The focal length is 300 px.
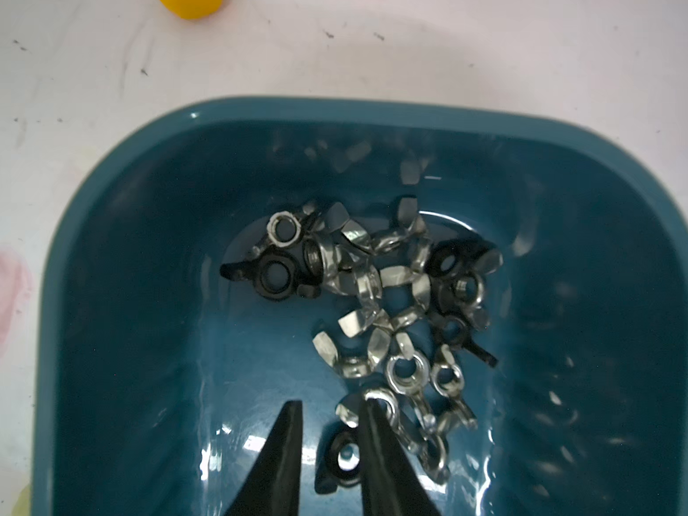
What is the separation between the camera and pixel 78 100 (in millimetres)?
123

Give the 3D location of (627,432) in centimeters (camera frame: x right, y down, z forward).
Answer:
(8.3, 4.8, 9.3)

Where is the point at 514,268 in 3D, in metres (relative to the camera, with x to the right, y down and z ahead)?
(0.073, 0.004, 0.133)

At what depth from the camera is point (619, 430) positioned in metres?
0.095

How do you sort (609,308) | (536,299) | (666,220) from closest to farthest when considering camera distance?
(666,220) → (609,308) → (536,299)

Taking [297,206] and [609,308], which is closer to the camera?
[609,308]

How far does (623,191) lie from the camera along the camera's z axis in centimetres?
7.7

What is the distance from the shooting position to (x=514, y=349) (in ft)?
0.444

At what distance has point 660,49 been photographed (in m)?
0.140

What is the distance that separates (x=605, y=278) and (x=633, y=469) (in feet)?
0.170

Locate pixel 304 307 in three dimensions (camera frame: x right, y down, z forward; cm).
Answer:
(-1.8, 2.1, 13.5)

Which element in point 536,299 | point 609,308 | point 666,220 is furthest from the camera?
point 536,299

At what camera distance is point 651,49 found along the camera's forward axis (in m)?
0.140

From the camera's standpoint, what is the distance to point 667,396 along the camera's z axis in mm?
83

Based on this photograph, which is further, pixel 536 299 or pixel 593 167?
pixel 536 299

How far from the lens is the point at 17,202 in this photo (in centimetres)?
12.4

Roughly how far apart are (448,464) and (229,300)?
12.4 centimetres

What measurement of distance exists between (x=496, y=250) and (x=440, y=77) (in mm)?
76

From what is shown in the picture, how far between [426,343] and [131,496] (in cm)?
12.5

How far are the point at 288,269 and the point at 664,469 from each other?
126 millimetres

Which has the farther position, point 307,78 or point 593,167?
point 307,78

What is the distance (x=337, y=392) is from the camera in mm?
139
